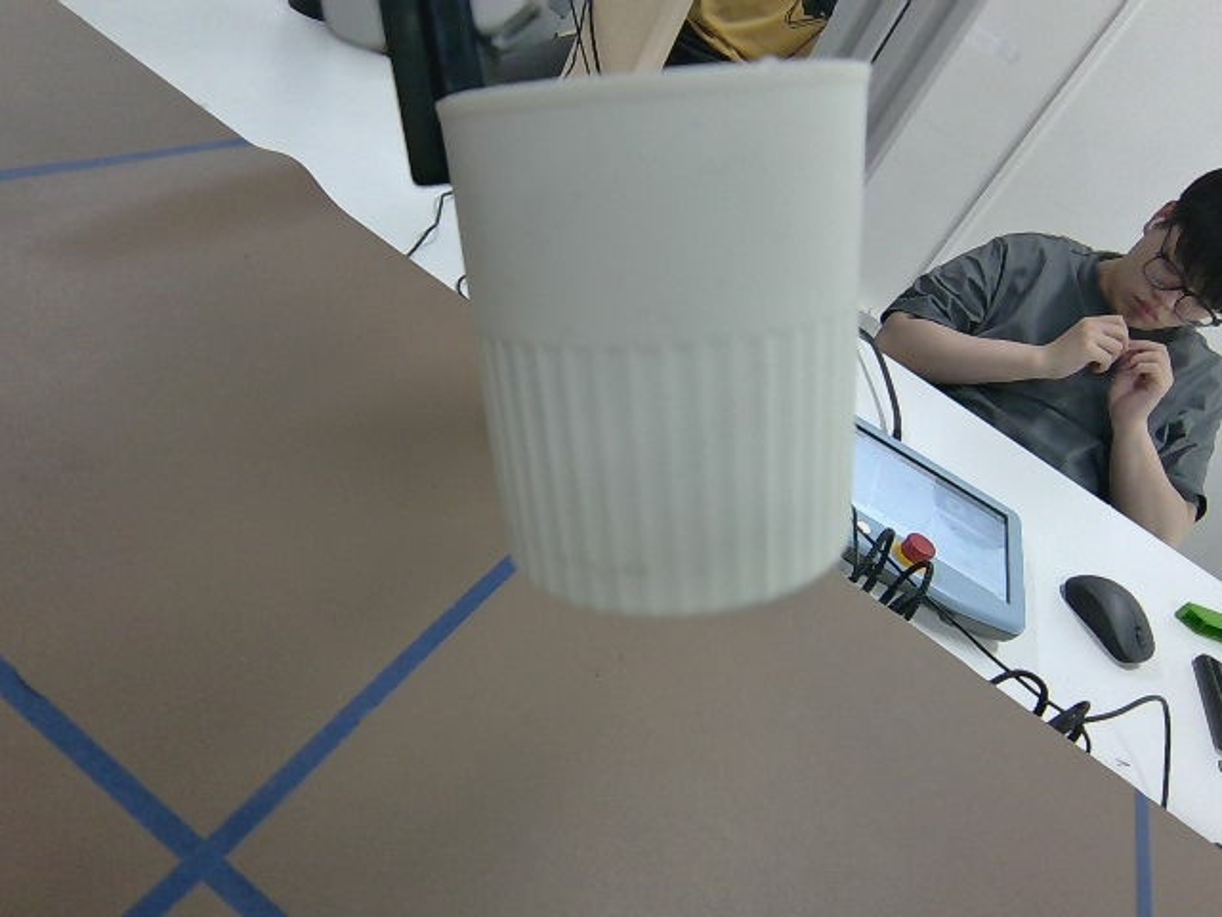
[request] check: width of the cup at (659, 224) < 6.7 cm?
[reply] Yes
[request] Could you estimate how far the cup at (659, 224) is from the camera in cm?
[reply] 9.8 cm
